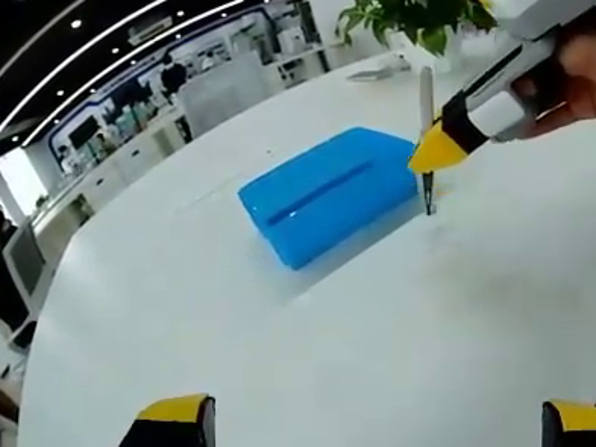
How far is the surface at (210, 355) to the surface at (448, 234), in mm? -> 237 mm
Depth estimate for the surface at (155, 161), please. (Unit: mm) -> 2437 mm
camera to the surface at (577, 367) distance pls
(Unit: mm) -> 119 mm
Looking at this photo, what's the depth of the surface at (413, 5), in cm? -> 54.8 cm
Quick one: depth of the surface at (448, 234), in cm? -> 25.4 cm
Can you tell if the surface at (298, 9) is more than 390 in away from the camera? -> Nope
